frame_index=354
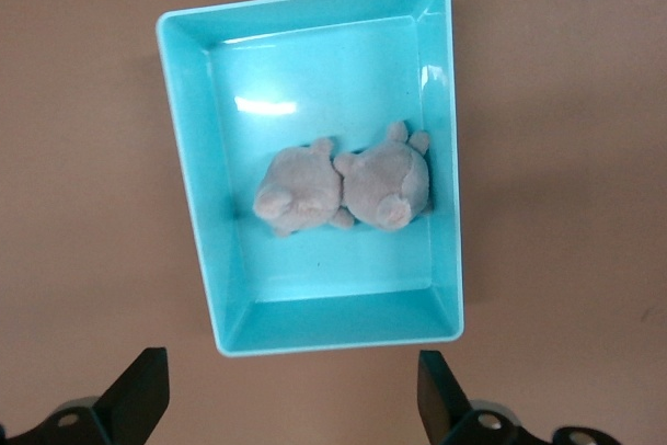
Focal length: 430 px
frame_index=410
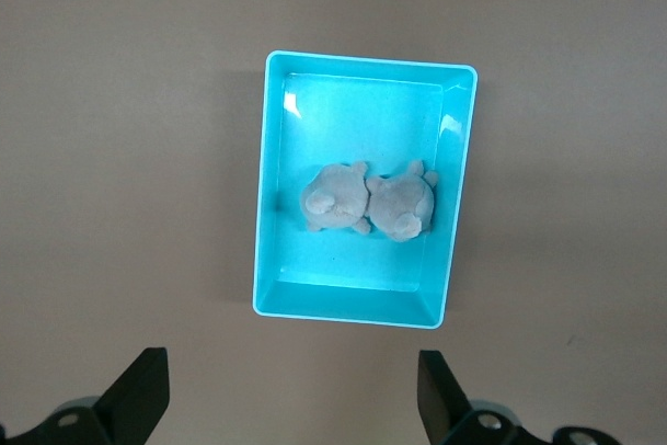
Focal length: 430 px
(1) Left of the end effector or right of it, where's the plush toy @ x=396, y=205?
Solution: right
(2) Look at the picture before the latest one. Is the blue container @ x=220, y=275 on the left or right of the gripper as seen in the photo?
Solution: left
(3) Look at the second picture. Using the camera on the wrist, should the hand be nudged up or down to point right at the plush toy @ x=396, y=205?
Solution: up
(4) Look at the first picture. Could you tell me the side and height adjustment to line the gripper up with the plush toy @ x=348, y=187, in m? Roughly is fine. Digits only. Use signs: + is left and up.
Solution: (-0.04, +0.07)
